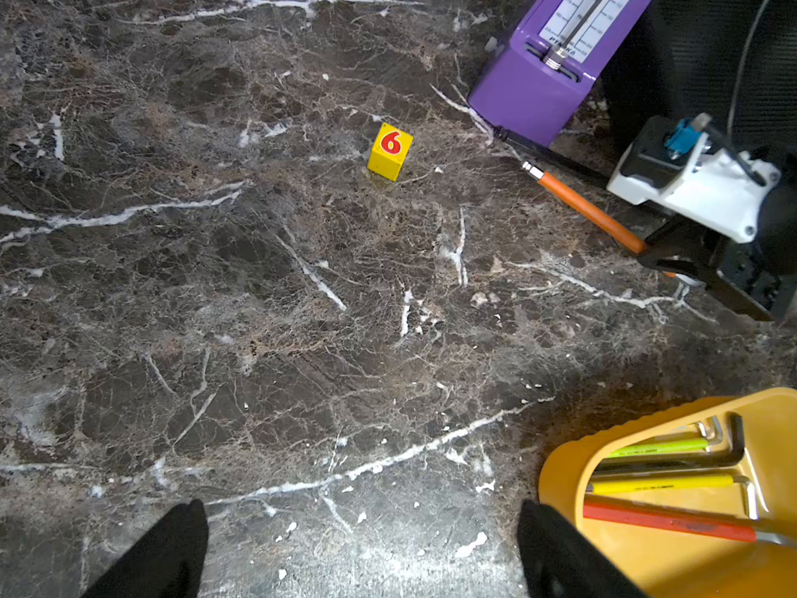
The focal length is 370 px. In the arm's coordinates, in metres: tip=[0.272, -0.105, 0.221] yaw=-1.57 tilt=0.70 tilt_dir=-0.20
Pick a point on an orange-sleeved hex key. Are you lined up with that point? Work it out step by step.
Orange-sleeved hex key: pixel (583, 208)
Where the gripper would land if it went straight down: (326, 437)
Gap right in the picture ≈ 0.233 m
Gap up in the picture ≈ 0.189 m
Picture right, in the arm's axes = (cos(yaw), sin(yaw)) = (cos(-1.57), sin(-1.57)) = (0.001, -1.000)
Picture up, in the arm's axes = (-sin(yaw), cos(yaw)) = (1.000, 0.001)
Move = gap right · picture right + gap up · picture up = 0.233 · (0.001, -1.000) + 0.189 · (1.000, 0.001) = (0.189, -0.233) m
Goal = tip + move = (0.272, -0.105) + (0.189, -0.233) = (0.461, -0.338) m
Length of the move = √(0.189² + (-0.233)²) = 0.300 m
Lined up (within 0.02 m)? 0.300 ≥ 0.02, so no
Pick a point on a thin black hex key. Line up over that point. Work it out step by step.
Thin black hex key: pixel (554, 156)
Where the gripper would land if it went straight down: (326, 437)
Gap right in the picture ≈ 0.222 m
Gap up in the picture ≈ 0.249 m
Picture right, in the arm's axes = (cos(yaw), sin(yaw)) = (cos(-1.57), sin(-1.57)) = (0.001, -1.000)
Picture up, in the arm's axes = (-sin(yaw), cos(yaw)) = (1.000, 0.001)
Move = gap right · picture right + gap up · picture up = 0.222 · (0.001, -1.000) + 0.249 · (1.000, 0.001) = (0.249, -0.222) m
Goal = tip + move = (0.272, -0.105) + (0.249, -0.222) = (0.521, -0.327) m
Length of the move = √(0.249² + (-0.222)²) = 0.334 m
Lined up before moving (within 0.02 m)? 0.334 ≥ 0.02, so no
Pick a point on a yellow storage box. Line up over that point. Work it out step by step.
Yellow storage box: pixel (554, 482)
Where the gripper would land if it went straight down: (326, 437)
Gap right in the picture ≈ 0.174 m
Gap up in the picture ≈ -0.032 m
Picture right, in the arm's axes = (cos(yaw), sin(yaw)) = (cos(-1.57), sin(-1.57)) = (0.001, -1.000)
Picture up, in the arm's axes = (-sin(yaw), cos(yaw)) = (1.000, 0.001)
Move = gap right · picture right + gap up · picture up = 0.174 · (0.001, -1.000) + (-0.032) · (1.000, 0.001) = (-0.032, -0.174) m
Goal = tip + move = (0.272, -0.105) + (-0.032, -0.174) = (0.240, -0.279) m
Length of the move = √((-0.032)² + (-0.174)²) = 0.177 m
Lined up before moving (within 0.02 m)? 0.177 ≥ 0.02, so no
